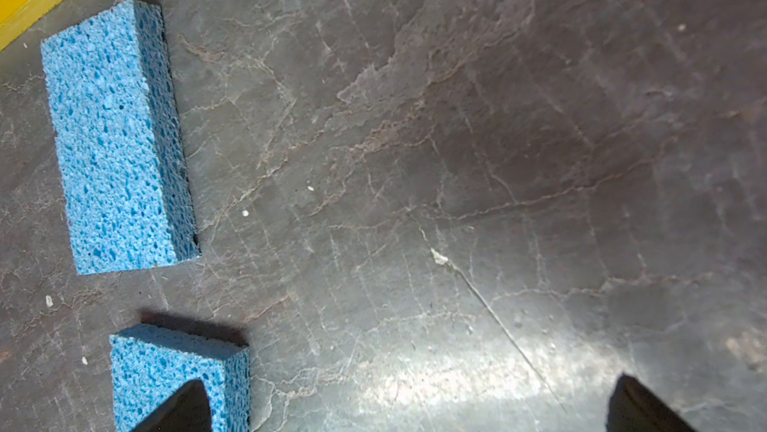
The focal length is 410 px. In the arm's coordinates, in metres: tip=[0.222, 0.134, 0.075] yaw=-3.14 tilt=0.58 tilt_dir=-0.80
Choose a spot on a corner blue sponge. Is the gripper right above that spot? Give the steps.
Corner blue sponge: pixel (157, 357)
Going straight down, the gripper lands at: (471, 305)
Gap right in the picture: about -0.148 m
Gap up in the picture: about -0.039 m
Picture right, in the arm's axes = (cos(yaw), sin(yaw)) = (cos(-3.14), sin(-3.14)) = (-1.000, -0.002)
Picture up, in the arm's axes = (-sin(yaw), cos(yaw)) = (0.002, -1.000)
Move = gap right * picture right + gap up * picture up = -0.148 * (-1.000, -0.002) + (-0.039) * (0.002, -1.000) = (0.148, 0.039) m
Target = tip + move = (0.222, 0.134) + (0.148, 0.039) = (0.370, 0.173) m
Distance to move = sqrt(0.148^2 + 0.039^2) = 0.153 m
Lined up (within 0.02 m)? 0.153 >= 0.02, so no
